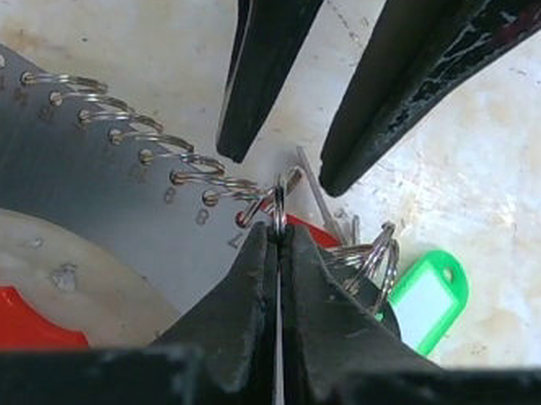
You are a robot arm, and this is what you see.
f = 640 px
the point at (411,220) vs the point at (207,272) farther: The point at (411,220)
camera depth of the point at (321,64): 0.225 m
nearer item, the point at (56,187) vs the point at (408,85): The point at (408,85)
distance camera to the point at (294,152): 0.217 m
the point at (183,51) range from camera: 0.221 m
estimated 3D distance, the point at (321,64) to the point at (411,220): 0.064 m
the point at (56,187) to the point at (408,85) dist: 0.105 m
